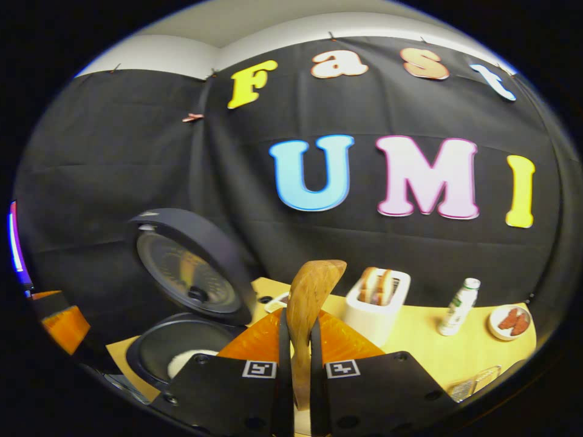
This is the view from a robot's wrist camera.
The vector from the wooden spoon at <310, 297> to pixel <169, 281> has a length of 366 mm.
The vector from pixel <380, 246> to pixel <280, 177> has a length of 477 mm.
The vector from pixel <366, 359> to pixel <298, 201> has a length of 686 mm.
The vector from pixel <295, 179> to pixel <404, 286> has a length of 551 mm.
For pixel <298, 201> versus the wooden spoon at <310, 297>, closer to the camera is the wooden spoon at <310, 297>.
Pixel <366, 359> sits 59 mm from the camera.
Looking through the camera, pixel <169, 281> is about 333 mm away.
